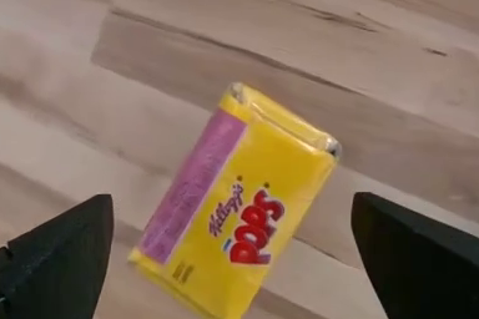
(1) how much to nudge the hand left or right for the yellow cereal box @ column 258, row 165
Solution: 0.3 inches to the right
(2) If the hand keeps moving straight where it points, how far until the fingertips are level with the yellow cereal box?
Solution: 0.8 inches
